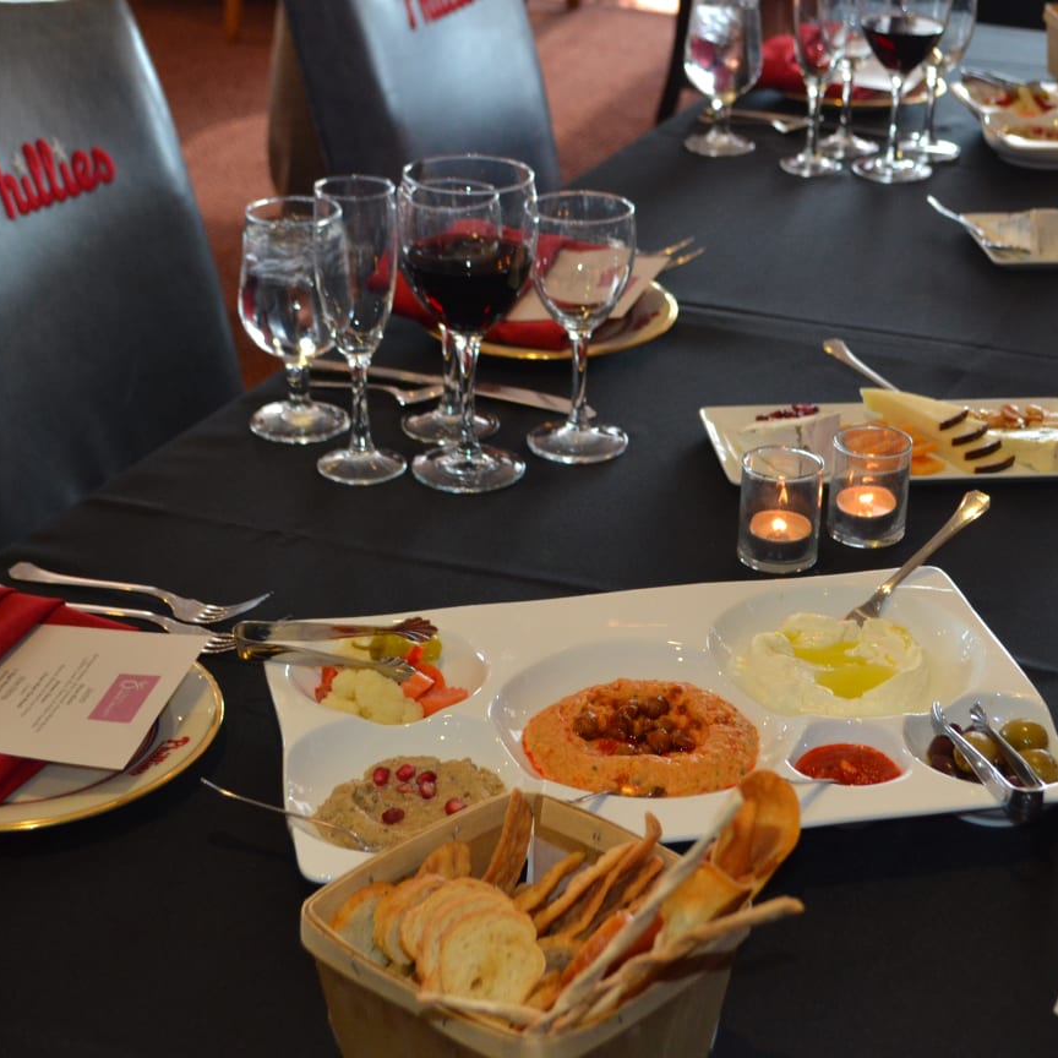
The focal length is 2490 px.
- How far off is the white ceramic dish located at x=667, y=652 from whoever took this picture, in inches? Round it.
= 52
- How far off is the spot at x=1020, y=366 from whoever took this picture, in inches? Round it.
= 69
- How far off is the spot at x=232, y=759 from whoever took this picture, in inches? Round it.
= 49
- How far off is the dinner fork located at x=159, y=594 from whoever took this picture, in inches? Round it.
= 54
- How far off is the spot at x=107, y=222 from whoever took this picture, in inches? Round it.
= 72
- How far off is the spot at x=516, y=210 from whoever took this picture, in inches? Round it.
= 60
